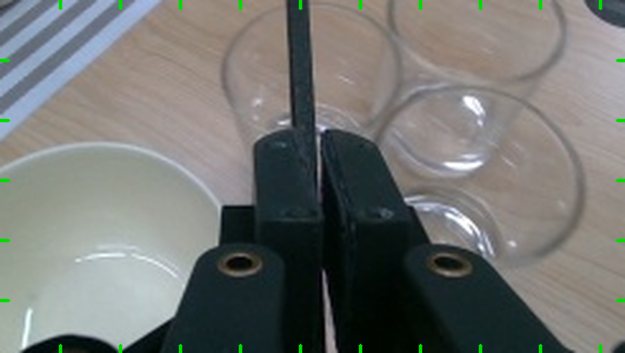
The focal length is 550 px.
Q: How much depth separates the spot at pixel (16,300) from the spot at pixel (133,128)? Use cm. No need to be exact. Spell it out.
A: Nine centimetres.
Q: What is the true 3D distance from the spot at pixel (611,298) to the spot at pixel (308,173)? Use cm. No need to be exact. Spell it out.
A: Twenty-three centimetres.
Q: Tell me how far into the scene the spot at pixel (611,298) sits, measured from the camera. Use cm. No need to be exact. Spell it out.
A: Twenty-seven centimetres.
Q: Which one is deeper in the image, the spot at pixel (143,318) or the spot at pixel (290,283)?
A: The spot at pixel (143,318).
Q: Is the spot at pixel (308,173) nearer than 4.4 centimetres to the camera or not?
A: No.
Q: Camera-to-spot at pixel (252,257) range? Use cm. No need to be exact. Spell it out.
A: Seven centimetres.
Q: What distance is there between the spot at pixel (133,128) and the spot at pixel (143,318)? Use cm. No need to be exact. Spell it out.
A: Twelve centimetres.
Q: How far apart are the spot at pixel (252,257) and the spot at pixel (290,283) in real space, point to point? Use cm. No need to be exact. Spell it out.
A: One centimetre.
